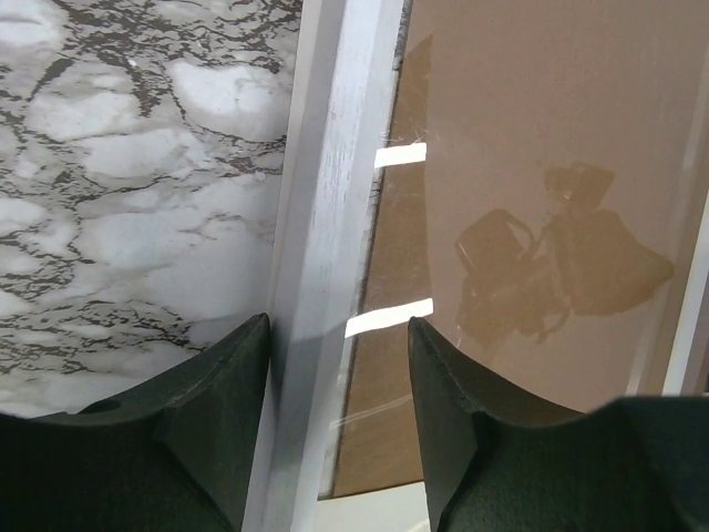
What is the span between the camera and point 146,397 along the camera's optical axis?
80mm

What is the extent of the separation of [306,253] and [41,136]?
8.2 centimetres

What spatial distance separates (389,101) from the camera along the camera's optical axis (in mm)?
163

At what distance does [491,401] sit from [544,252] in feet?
0.536

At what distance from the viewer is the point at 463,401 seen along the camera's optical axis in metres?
0.077

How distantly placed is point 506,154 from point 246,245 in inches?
4.90

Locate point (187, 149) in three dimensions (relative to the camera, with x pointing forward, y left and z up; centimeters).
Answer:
(13.2, 5.2, 3.7)

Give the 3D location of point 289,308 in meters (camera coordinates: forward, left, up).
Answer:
(0.154, 0.024, -0.013)

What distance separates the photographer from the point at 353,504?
18.5 centimetres

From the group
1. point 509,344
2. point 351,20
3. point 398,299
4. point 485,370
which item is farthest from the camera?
point 509,344

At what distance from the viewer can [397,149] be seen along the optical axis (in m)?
0.168

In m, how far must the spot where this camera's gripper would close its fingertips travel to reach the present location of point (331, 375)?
0.031

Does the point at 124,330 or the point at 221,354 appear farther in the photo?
the point at 124,330

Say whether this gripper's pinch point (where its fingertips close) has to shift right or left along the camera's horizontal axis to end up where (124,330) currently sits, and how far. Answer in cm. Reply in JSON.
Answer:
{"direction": "left", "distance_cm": 6.5}

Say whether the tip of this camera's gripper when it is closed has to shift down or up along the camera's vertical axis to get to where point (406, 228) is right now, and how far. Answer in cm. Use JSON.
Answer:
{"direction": "up", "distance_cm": 3.6}

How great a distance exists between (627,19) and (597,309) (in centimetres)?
15.2

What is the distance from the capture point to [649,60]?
229 mm

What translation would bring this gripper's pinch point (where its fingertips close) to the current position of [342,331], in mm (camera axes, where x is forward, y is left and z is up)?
(21, -1, -5)

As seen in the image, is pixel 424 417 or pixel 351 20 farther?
pixel 351 20

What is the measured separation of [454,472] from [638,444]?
5.1 cm

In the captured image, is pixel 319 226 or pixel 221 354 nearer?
pixel 221 354

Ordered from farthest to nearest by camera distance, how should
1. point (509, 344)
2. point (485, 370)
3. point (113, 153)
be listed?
1. point (509, 344)
2. point (113, 153)
3. point (485, 370)

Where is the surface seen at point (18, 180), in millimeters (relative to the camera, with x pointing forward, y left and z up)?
(114, 90, 24)

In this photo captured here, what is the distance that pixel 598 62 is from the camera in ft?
0.693

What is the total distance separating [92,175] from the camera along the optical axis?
0.122 metres

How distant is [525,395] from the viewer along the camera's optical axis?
3.22 inches

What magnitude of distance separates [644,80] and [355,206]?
186mm
